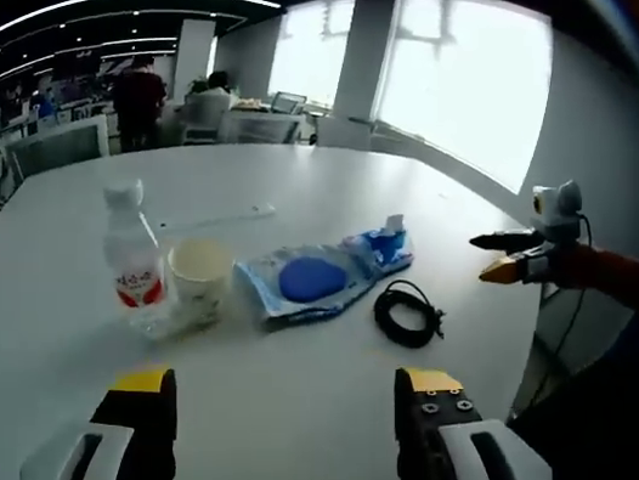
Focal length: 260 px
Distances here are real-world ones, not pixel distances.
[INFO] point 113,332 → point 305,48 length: 402.9 centimetres.
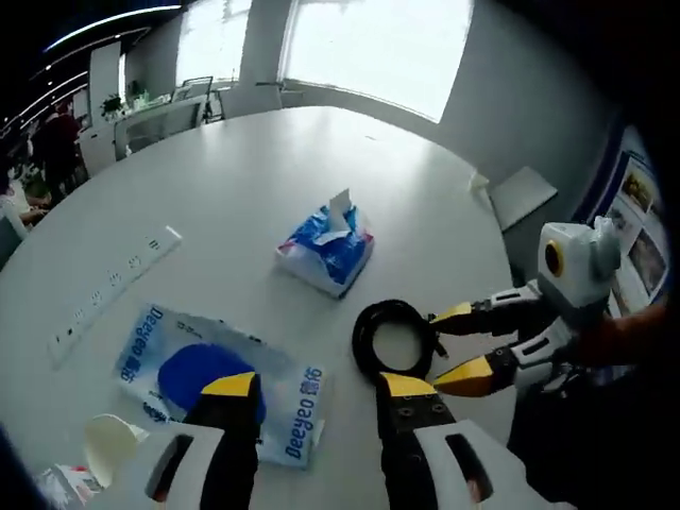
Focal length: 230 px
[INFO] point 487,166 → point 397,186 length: 152.9 centimetres.
